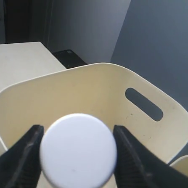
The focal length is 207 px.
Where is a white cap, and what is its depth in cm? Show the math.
Location: (77, 152)
Edges: (39, 153), (116, 153)
Span in pixels = 116 - 39 = 77 px
Physical span: about 3.3 cm
Depth = focal length * physical span / span in pixels = 207 * 3.3 / 77 = 8.9 cm
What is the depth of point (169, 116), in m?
0.31
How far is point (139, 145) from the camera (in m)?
0.09
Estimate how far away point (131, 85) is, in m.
0.35
